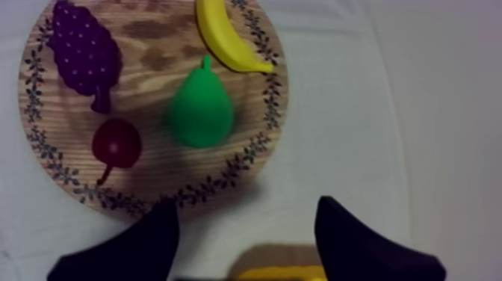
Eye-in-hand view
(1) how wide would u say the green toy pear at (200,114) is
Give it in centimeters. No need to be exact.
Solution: About 6 cm
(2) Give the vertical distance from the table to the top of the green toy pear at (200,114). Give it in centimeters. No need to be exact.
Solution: About 5 cm
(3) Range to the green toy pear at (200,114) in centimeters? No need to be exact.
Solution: About 25 cm
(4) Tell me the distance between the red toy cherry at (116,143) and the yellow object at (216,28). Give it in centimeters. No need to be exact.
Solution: About 15 cm
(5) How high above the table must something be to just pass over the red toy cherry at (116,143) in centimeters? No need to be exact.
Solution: About 4 cm
